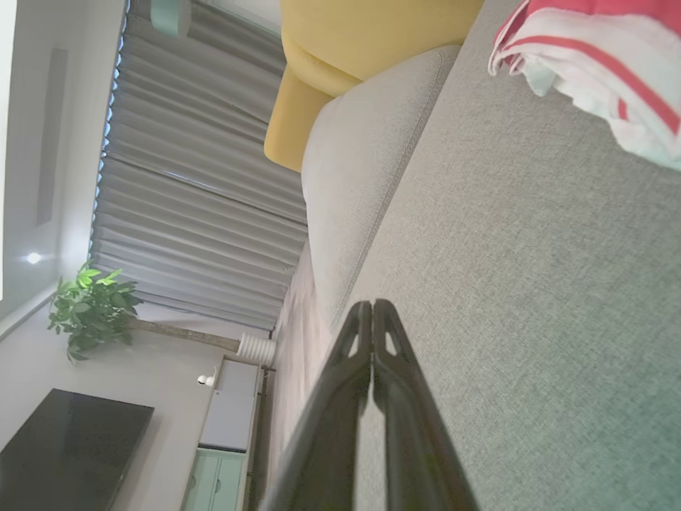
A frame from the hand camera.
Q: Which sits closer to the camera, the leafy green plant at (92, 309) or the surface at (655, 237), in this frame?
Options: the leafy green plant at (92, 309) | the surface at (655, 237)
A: the surface at (655, 237)
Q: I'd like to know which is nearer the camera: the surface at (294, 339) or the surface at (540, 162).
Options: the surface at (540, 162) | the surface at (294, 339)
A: the surface at (540, 162)
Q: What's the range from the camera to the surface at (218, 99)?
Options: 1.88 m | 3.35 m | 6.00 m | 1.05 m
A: 3.35 m
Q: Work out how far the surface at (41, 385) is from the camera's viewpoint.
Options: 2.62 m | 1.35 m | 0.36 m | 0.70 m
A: 2.62 m
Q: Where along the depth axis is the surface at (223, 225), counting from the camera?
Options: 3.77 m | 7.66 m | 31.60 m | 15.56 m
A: 3.77 m
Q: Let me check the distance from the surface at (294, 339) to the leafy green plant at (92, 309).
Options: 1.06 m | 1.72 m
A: 1.72 m
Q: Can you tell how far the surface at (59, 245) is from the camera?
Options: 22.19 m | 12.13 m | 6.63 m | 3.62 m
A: 3.62 m
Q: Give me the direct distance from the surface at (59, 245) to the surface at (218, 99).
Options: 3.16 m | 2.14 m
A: 2.14 m
